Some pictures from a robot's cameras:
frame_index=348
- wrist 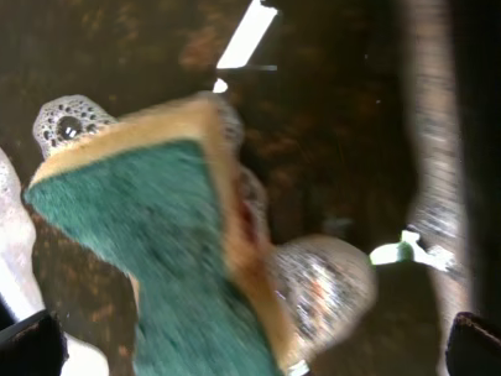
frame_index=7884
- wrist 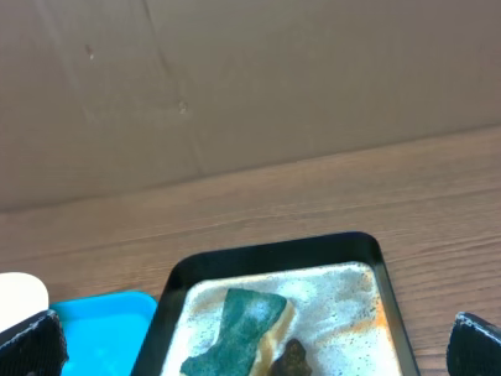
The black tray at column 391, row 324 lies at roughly 294mm from the camera.
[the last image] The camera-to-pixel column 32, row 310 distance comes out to 384mm.
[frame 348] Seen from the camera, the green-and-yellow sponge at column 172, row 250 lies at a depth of 119mm.
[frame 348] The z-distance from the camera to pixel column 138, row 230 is 116mm.
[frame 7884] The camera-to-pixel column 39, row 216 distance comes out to 683mm.
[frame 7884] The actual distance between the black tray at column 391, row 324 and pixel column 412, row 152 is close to 331mm.
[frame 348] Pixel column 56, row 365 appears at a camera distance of 94mm.
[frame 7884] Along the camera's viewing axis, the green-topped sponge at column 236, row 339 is 289mm out.
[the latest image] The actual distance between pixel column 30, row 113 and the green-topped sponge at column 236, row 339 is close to 532mm.
